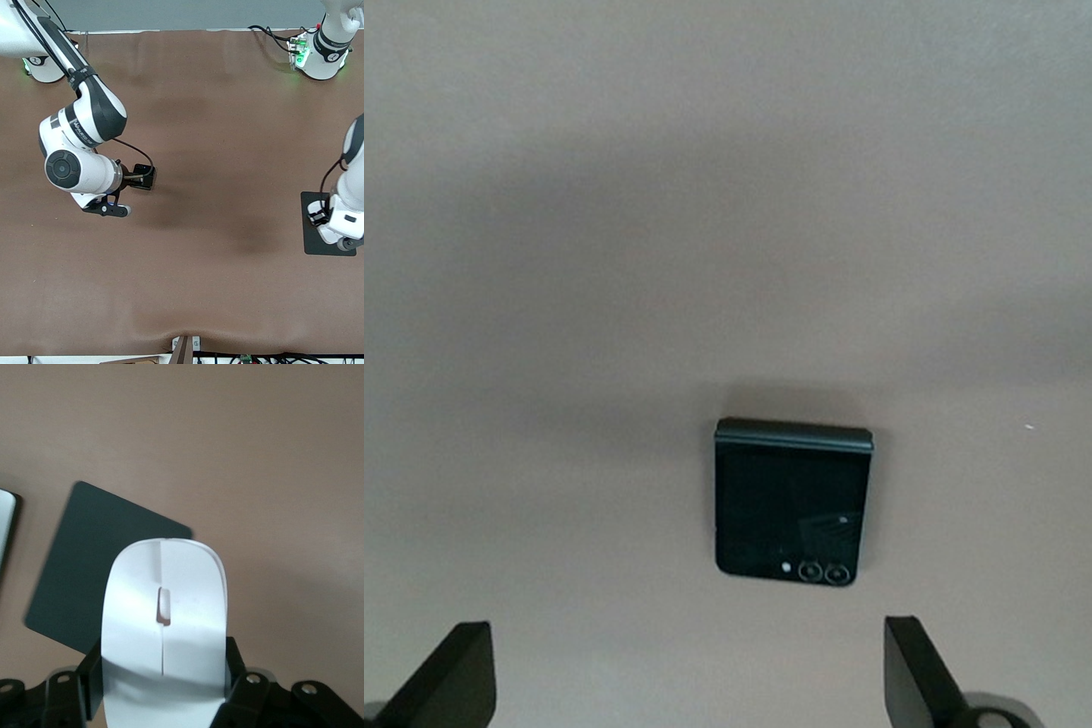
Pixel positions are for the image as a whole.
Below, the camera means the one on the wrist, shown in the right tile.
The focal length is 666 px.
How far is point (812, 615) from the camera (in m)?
0.35
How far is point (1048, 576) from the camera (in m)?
0.32
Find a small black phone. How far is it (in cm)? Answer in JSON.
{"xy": [794, 499], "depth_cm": 30.6}
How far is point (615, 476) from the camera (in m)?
0.33
